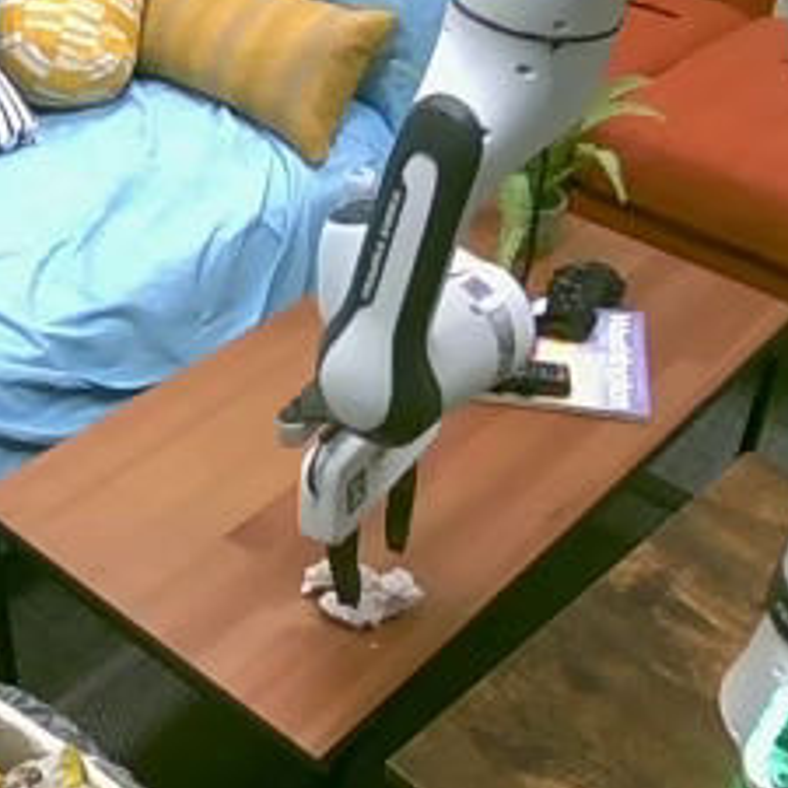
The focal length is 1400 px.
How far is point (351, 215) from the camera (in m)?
1.056
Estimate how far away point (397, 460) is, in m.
1.170
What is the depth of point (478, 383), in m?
0.989
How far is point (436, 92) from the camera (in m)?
0.893
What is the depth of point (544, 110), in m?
0.877
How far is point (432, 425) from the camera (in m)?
0.959
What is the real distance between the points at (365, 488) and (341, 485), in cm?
4.9
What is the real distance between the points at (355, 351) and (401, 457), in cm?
24.1
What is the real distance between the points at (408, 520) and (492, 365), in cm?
28.0
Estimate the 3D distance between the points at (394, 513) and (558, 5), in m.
0.534
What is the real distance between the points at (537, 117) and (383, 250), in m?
0.132
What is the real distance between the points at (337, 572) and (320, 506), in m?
0.108
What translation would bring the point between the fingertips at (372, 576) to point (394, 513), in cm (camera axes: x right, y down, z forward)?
2.0, -5.4, 1.0
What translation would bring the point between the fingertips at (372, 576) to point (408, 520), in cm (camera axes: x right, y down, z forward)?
3.2, -4.8, 1.1
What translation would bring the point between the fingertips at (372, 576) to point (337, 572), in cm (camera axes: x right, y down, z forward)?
-3.4, -1.2, -5.5
